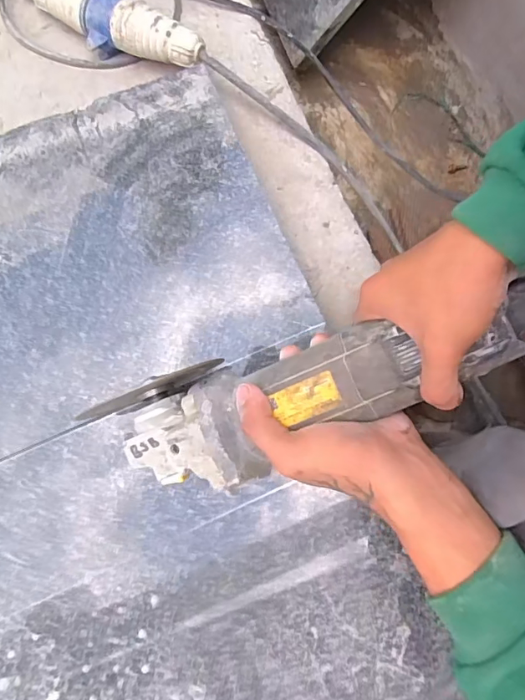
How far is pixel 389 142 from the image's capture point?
0.658 meters

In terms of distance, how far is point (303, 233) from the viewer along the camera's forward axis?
1.533ft

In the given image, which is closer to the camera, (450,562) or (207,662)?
(450,562)

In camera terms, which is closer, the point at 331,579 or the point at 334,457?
the point at 334,457

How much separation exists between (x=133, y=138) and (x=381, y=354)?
309 millimetres

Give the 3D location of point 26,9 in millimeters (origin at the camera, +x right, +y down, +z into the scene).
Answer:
(-260, -374, 488)

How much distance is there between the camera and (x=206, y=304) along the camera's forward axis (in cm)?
42.0

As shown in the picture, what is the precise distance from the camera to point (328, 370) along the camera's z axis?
30.9cm

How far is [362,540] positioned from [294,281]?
0.210 meters

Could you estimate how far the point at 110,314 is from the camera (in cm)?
42.0

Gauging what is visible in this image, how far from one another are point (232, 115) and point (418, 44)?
1.274 feet

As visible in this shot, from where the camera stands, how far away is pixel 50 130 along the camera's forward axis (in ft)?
1.428

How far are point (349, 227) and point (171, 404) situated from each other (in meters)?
0.244

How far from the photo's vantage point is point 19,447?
411mm

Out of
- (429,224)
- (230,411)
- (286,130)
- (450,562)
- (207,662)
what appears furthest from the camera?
(429,224)

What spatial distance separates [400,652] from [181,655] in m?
0.160

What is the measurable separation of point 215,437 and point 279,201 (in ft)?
0.845

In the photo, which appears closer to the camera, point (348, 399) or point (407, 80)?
point (348, 399)

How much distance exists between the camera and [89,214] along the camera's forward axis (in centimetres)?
42.8

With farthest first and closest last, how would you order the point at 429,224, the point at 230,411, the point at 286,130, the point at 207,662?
the point at 429,224
the point at 286,130
the point at 207,662
the point at 230,411

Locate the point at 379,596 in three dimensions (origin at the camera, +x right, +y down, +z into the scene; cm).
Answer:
(8.9, 18.0, 40.3)

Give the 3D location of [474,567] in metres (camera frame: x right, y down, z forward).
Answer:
(0.114, 0.113, 0.283)

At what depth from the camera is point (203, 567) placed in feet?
1.324
